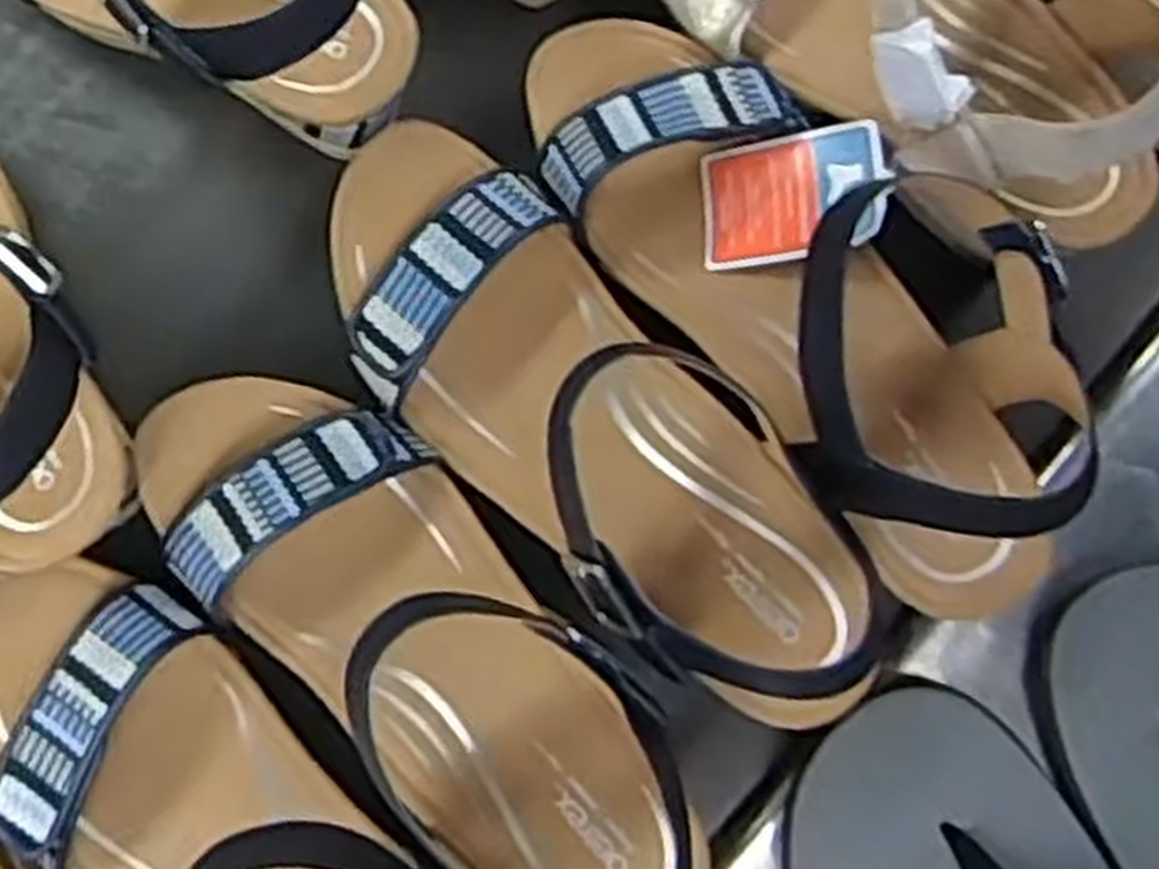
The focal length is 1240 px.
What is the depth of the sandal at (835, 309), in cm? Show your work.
Endpoints: (555, 33), (1044, 579)
Actual size ≈ 25.0 cm
Apparent size = √((1044 − 555)² + (579 − 33)²) = 733 px
Distance from the camera = focal length × actual size ÷ apparent size = 1240 × 25.0 ÷ 733 = 42.3 cm
